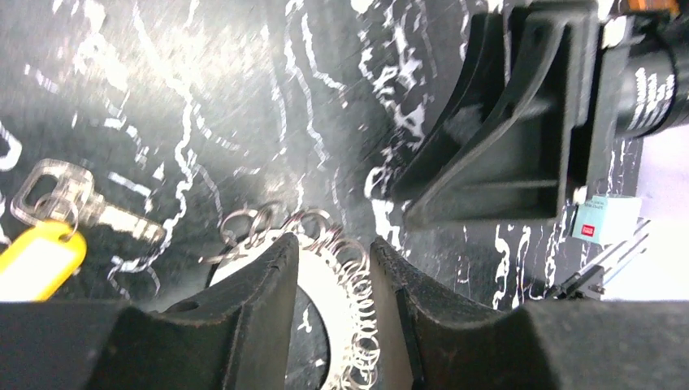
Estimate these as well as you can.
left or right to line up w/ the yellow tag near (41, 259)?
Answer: left
